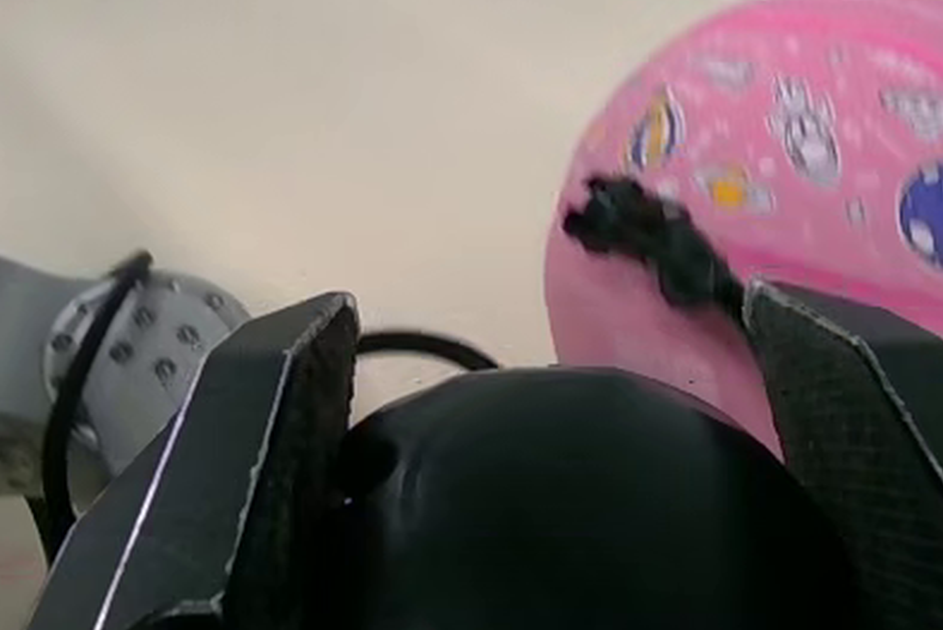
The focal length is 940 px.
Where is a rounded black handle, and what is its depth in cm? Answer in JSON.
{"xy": [582, 614], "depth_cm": 6.5}
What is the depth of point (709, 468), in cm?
7.7
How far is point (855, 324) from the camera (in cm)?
7.8
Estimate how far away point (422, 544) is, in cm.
7.0
